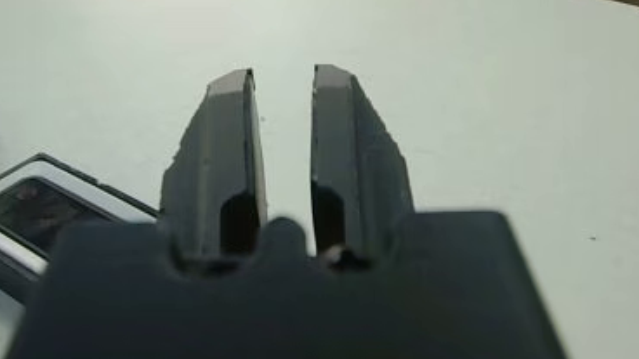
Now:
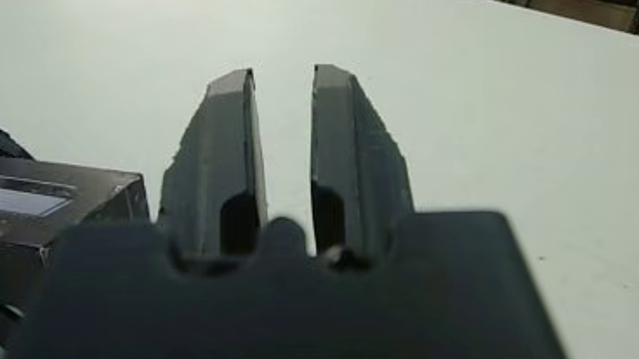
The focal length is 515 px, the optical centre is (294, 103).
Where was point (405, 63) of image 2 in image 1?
[433, 45]
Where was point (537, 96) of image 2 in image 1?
[572, 78]
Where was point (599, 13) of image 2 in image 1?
out of view
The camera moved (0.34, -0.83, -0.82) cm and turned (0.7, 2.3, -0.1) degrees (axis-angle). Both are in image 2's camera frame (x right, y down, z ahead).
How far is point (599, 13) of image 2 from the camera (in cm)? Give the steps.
Same point in image 1: out of view, so can't triangulate
Depth by eye ≈ 236.8 cm
